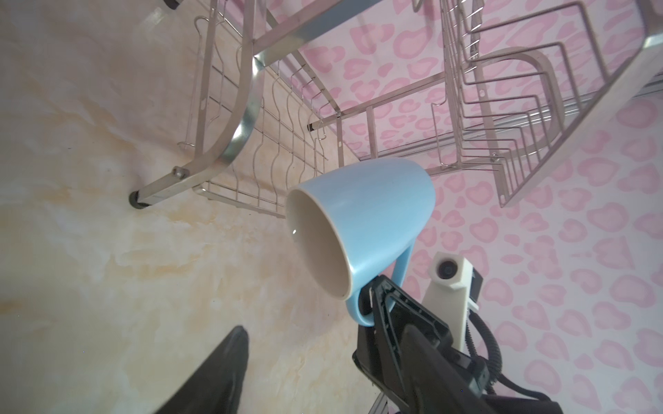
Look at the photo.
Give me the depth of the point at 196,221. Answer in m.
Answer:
0.263
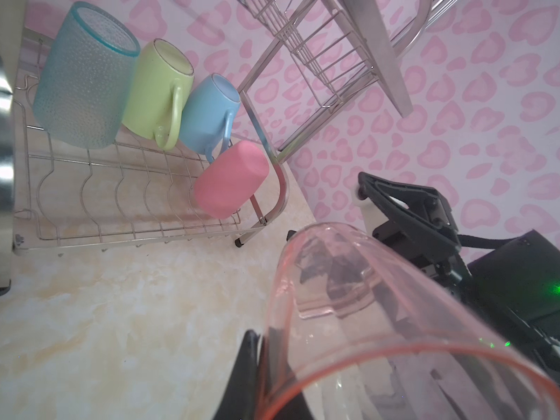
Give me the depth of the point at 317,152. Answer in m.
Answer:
0.832
